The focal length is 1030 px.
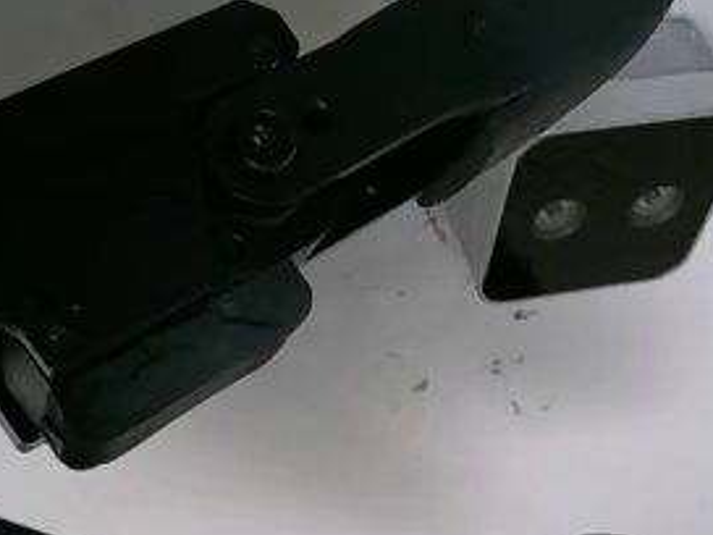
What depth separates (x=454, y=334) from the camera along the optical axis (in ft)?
0.765

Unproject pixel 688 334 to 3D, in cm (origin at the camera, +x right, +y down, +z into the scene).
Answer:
(8.3, 1.7, 25.8)

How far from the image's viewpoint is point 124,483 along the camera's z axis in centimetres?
24.9

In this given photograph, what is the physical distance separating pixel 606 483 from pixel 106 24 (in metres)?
0.226

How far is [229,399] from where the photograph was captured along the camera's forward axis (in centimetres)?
23.2

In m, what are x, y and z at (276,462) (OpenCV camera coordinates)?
(-0.020, 0.050, 0.259)

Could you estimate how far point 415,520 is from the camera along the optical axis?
306mm

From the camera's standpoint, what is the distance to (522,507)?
315 millimetres

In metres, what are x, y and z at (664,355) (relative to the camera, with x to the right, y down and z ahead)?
(0.079, 0.023, 0.262)

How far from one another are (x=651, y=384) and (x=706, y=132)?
12.7cm

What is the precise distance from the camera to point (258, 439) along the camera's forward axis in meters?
0.248

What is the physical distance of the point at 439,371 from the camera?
9.60 inches

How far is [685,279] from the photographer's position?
0.778ft

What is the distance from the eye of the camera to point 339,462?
0.267 metres
